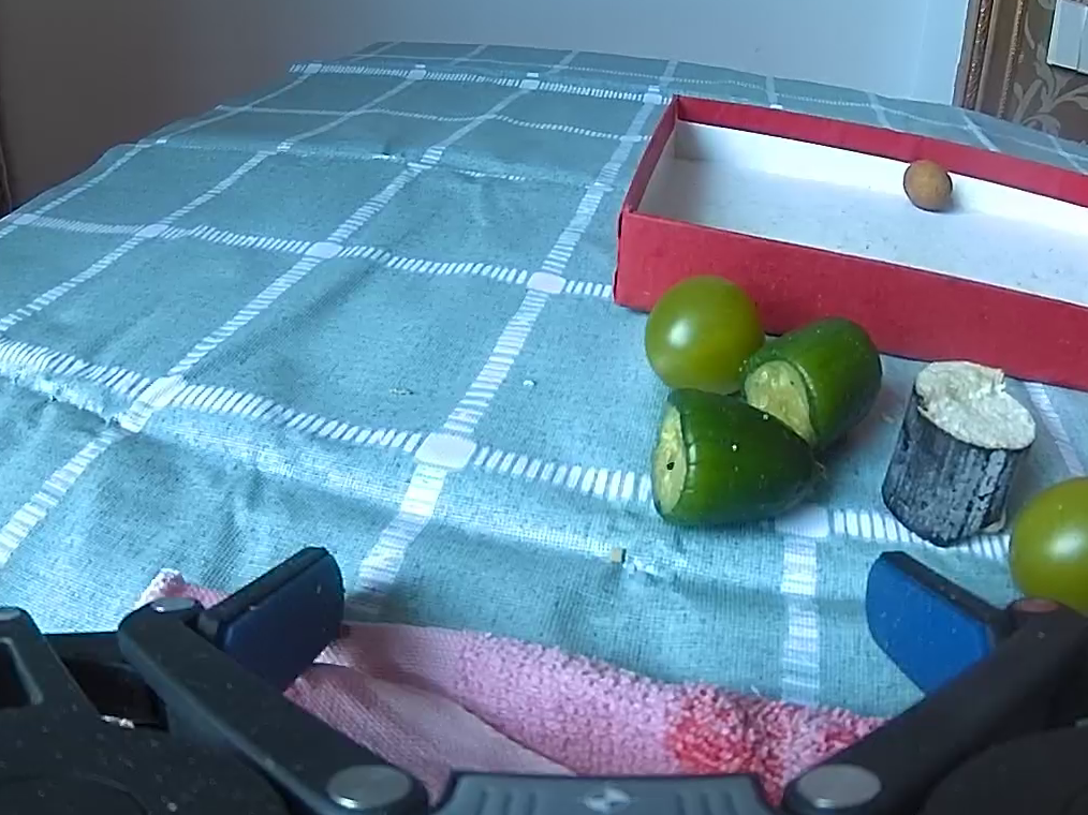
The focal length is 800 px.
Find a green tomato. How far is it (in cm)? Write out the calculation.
Location: (703, 329)
Edge pixels: (672, 388), (732, 282)
Size in the image = sqrt((732 - 672)^2 + (388 - 282)^2) = 122 px
Actual size: about 3.4 cm
Depth = focal length * actual size / size in the image = 800 * 3.4 / 122 = 22.3 cm
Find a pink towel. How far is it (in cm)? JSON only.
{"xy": [441, 702], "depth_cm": 12.8}
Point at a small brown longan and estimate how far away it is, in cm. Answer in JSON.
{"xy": [924, 179], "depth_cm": 37.4}
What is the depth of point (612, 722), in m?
0.125
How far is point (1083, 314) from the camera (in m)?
0.231
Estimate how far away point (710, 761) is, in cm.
11.7
